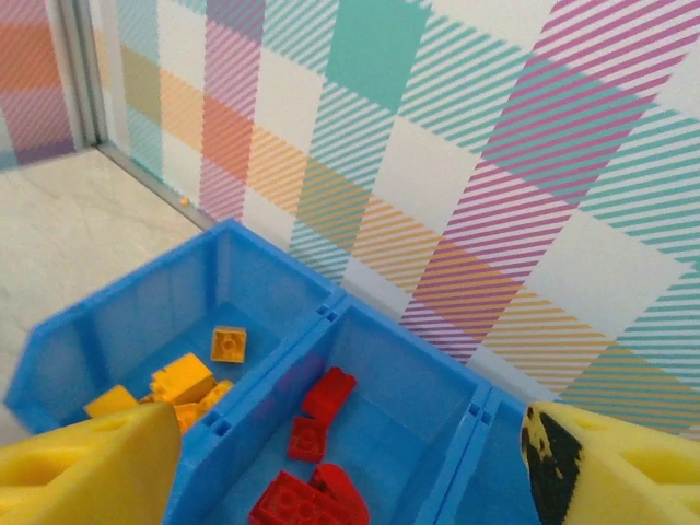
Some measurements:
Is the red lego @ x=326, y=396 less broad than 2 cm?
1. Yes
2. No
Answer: 2. No
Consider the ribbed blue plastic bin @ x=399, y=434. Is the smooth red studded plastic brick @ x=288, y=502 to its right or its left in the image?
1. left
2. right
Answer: 1. left
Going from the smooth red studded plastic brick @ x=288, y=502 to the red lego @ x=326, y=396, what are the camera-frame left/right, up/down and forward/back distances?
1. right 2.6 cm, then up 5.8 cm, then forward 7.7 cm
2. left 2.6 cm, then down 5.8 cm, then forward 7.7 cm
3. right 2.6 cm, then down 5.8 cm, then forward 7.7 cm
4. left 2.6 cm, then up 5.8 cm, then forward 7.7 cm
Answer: 1. right 2.6 cm, then up 5.8 cm, then forward 7.7 cm
